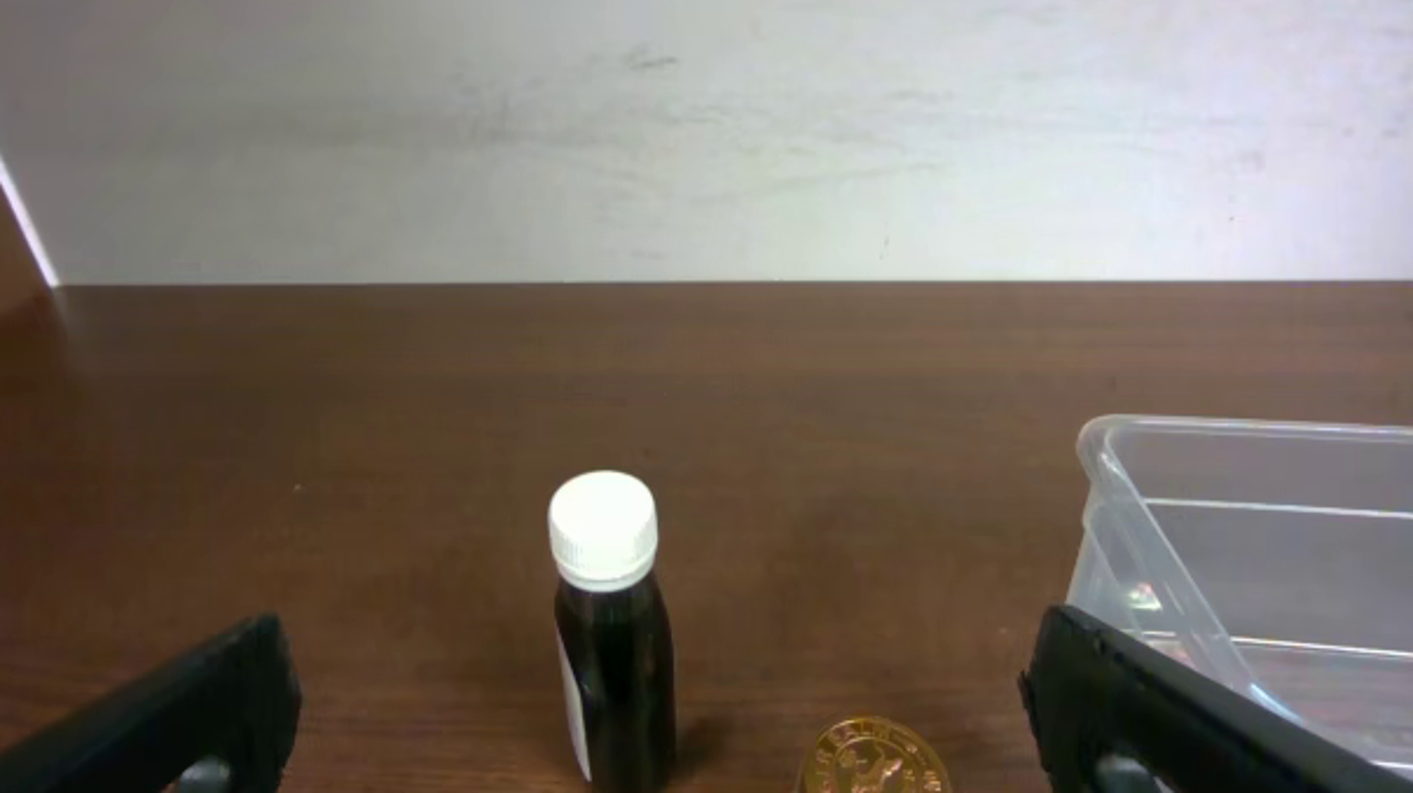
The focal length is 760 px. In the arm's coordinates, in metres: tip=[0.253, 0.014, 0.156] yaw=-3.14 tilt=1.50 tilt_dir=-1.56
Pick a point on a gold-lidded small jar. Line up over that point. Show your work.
Gold-lidded small jar: at (869, 763)
Where the gripper would land: below the image
Offset right in the image ≈ 0.053 m
Offset up in the image ≈ 0.060 m
Image right, in the arm's axes = (cos(yaw), sin(yaw)) = (cos(-3.14), sin(-3.14)) = (-1.000, -0.002)
Image up, in the arm's axes = (-sin(yaw), cos(yaw)) = (0.002, -1.000)
Move = offset right × image right + offset up × image up = 0.053 × (-1.000, -0.002) + 0.060 × (0.002, -1.000) = (-0.053, -0.060) m
Goal = tip + move = (0.253, 0.014) + (-0.053, -0.060) = (0.200, -0.046) m
Distance to move = √((-0.053)² + (-0.060)²) = 0.080 m
Lined up before the move (within 0.02 m)? 0.080 ≥ 0.02, so no
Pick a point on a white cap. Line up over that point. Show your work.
White cap: at (604, 529)
Where the gripper would land: below the image
Offset right in the image ≈ -0.018 m
Offset up in the image ≈ 0.090 m
Image right, in the arm's axes = (cos(yaw), sin(yaw)) = (cos(-3.14), sin(-3.14)) = (-1.000, -0.002)
Image up, in the arm's axes = (-sin(yaw), cos(yaw)) = (0.002, -1.000)
Move = offset right × image right + offset up × image up = -0.018 × (-1.000, -0.002) + 0.090 × (0.002, -1.000) = (0.018, -0.090) m
Goal = tip + move = (0.253, 0.014) + (0.018, -0.090) = (0.271, -0.076) m
Distance to move = √(0.018² + (-0.090)²) = 0.092 m
Lined up before the move (within 0.02 m)? 0.092 ≥ 0.02, so no
